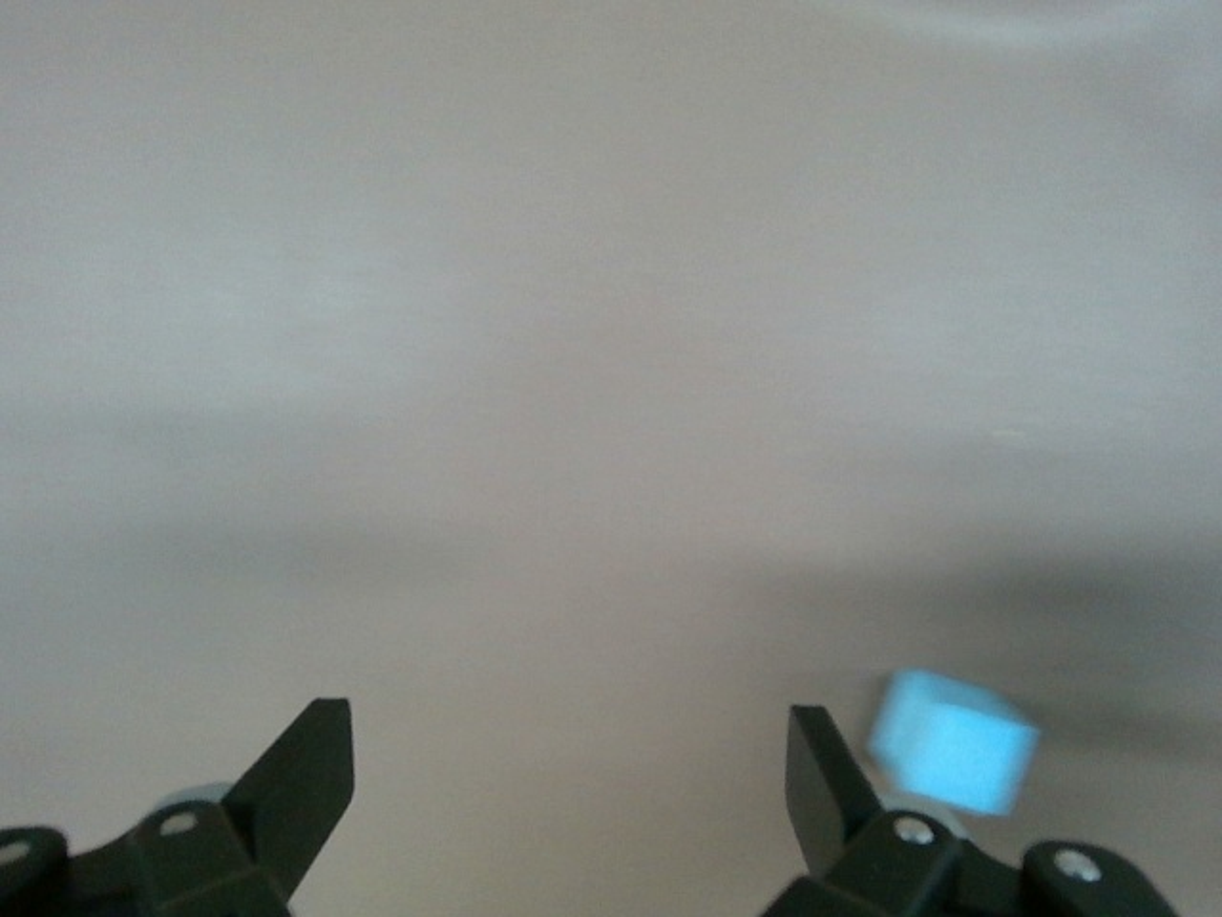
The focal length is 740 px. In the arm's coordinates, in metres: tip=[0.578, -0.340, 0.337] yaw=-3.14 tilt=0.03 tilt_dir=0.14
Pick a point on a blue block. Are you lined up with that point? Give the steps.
Blue block: at (948, 740)
Where the gripper would land: (617, 514)
Offset right in the picture ≈ 0.203 m
Offset up in the picture ≈ -0.137 m
Picture right, in the arm's axes = (cos(yaw), sin(yaw)) = (cos(-3.14), sin(-3.14)) = (-1.000, -0.002)
Picture up, in the arm's axes = (-sin(yaw), cos(yaw)) = (0.002, -1.000)
Move = offset right · picture right + offset up · picture up = 0.203 · (-1.000, -0.002) + (-0.137) · (0.002, -1.000) = (-0.203, 0.137) m
Goal = tip + move = (0.578, -0.340) + (-0.203, 0.137) = (0.375, -0.203) m
Distance to move = √((-0.203)² + 0.137²) = 0.245 m
Lined up (within 0.02 m)? 0.245 ≥ 0.02, so no
